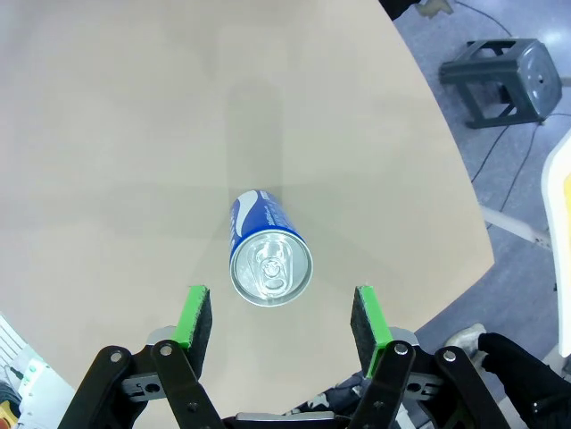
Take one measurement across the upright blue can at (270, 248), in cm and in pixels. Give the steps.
Actual size ≈ 4.7 cm
Edge pixels: (230, 248), (308, 248)
Apparent size = 308 - 230 = 78 px
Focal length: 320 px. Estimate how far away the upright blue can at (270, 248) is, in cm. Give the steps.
Depth = focal length · actual size / apparent size = 320 · 4.7 / 78 = 19.3 cm
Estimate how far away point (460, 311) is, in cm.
151.4
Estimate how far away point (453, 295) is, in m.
0.40
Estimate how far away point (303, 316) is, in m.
0.36
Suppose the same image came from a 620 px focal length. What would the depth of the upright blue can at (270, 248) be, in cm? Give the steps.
Depth = focal length · actual size / apparent size = 620 · 4.7 / 78 = 37.4 cm
